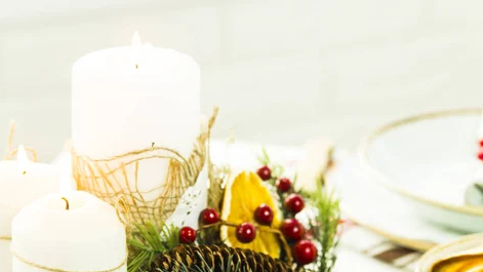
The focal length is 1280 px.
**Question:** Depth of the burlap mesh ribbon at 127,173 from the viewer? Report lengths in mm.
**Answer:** I'd say 775 mm.

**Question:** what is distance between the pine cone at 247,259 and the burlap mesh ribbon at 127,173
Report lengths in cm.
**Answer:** Somewhere around 8.9 cm.

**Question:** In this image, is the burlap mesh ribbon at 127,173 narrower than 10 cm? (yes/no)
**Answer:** Yes.

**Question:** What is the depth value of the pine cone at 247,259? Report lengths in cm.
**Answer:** I'd estimate 77.8 cm.

